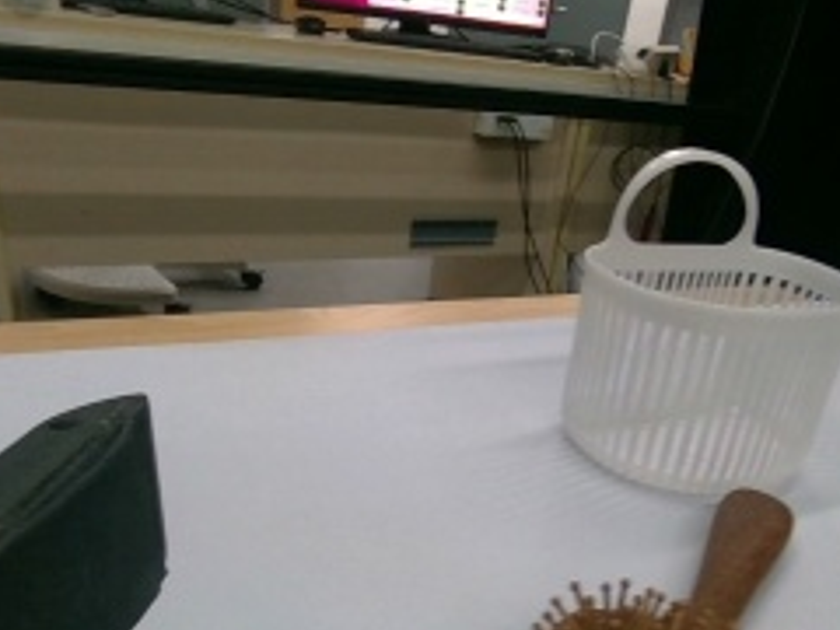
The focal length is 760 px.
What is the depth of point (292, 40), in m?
1.353
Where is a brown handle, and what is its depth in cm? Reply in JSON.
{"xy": [747, 530], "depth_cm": 29.7}
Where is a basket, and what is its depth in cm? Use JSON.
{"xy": [715, 323], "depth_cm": 30.5}
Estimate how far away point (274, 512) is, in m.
0.299
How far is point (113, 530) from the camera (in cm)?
7.8
